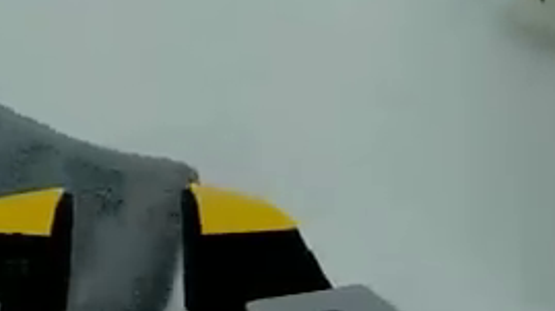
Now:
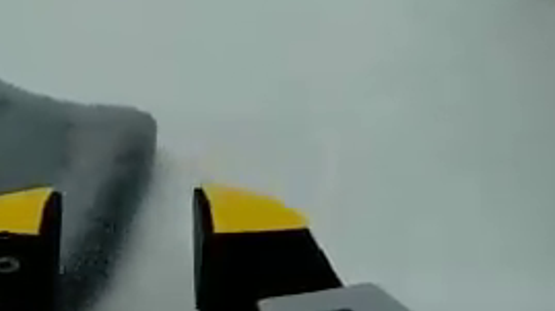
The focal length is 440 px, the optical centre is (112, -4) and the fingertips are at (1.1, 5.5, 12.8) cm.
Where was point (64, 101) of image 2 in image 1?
[104, 148]
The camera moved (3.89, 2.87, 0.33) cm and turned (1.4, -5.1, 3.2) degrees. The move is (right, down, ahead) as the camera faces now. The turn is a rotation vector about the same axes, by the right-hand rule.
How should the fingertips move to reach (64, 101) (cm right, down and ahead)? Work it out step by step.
In image 1: (104, 148)
Lens distortion: small
Corrected for the turn = (104, 148) rotated by (-1.4, 5.1, -3.2) degrees = (152, 160)
Parallax in x = 152 - 64 = 88 px
Pixels from centre = 152 - 112 = 40 px
Depth = (focal length * move right - pixels from centre * move ahead) / parallax = (440 * 3.89 - 40 * 0.33) / 88 = (1711.6 - 13.2) / 88 = 1698.4 / 88 = 19.3 cm
Right of the camera = (x - centre x) * depth / focal length = (64 - 112) * 19.3 / 440 = -2.1 cm
Down from the camera = (y - centre y) * depth / focal length = (101 - (-4)) * 19.3 / 440 = 4.6 cm
From the fingertips = (right, down, depth) - fingertips = (-2.1, 4.6, 19.3) - (1.1, 5.5, 12.8) = (-3.2, -0.9, 6.5) cm
If I closed now, would that point be between the fingertips? no
